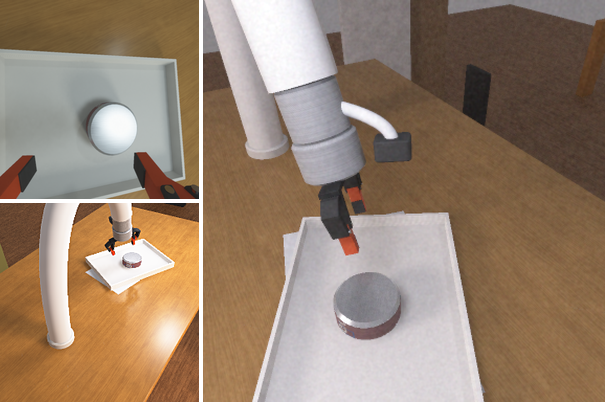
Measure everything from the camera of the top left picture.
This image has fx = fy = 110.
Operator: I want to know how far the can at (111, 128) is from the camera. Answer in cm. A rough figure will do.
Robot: Close to 17 centimeters.
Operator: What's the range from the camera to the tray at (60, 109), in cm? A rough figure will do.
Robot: About 18 centimeters from the camera.
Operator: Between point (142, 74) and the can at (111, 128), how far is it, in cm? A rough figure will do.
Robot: My estimate is 13 centimeters.
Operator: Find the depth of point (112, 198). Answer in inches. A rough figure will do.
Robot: The camera is 8 inches from point (112, 198).
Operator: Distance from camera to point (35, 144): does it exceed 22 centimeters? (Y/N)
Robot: N.
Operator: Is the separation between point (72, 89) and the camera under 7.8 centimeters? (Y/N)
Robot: N.
